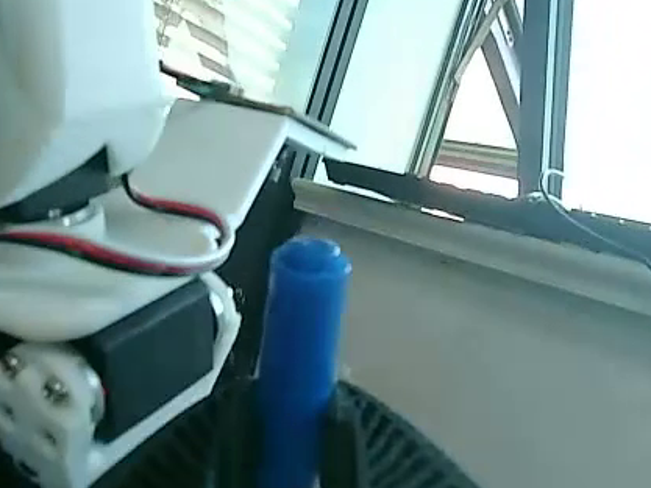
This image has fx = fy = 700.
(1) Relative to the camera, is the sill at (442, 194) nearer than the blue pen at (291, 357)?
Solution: no
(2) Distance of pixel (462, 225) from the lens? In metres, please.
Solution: Looks like 0.549 m.
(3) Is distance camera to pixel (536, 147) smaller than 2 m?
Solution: yes
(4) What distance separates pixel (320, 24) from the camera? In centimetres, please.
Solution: 78.1 cm or so.
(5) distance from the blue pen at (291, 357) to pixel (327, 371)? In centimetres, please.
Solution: About 0.7 cm, straight-line.
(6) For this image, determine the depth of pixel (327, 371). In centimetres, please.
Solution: Estimated at 12.0 cm.
